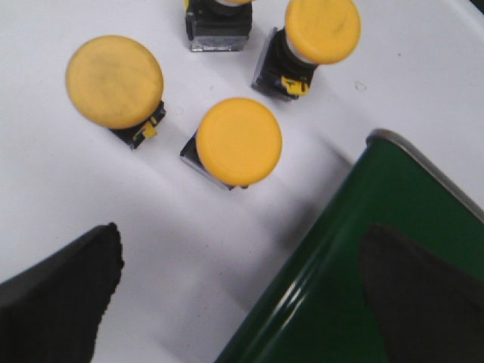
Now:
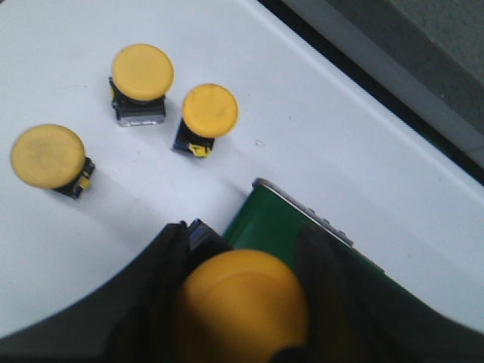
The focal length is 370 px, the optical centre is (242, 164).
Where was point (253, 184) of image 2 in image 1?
[370, 138]
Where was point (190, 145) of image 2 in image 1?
[282, 79]
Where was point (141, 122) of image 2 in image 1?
[216, 47]
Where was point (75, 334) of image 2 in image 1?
on the gripper
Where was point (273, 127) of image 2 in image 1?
[379, 66]
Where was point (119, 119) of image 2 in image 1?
[191, 38]
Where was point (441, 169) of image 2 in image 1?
out of view
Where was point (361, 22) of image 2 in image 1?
out of view
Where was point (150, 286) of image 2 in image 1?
on the gripper
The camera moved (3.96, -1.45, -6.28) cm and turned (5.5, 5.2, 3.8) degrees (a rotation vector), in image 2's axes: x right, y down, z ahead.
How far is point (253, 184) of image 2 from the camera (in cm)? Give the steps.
Same point in image 1: (370, 138)
Lens distortion: small
Without the rotation = (370, 138) rotated by (-5.5, -5.2, -3.8) degrees = (332, 167)
Disparity in x = 332 - 253 = 79 px
Pixels from centre = 332 - 242 = 90 px
Depth = (focal length · move right - pixels from centre · move ahead) / disparity = (370 · 3.96 - 90 · (-6.28)) / 79 = (1465.2 - (-565.2)) / 79 = 2030.4 / 79 = 25.7 cm
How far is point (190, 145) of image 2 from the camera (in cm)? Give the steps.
Same point in image 1: (282, 79)
Lens distortion: small
Without the rotation = (282, 79) rotated by (-5.5, -5.2, -3.8) degrees = (243, 115)
Disparity in x = 243 - 190 = 53 px
Pixels from centre = 243 - 242 = 1 px
Depth = (focal length · move right - pixels from centre · move ahead) / disparity = (370 · 3.96 - 1 · (-6.28)) / 53 = (1465.2 - (-6.28)) / 53 = 1471.48 / 53 = 27.8 cm
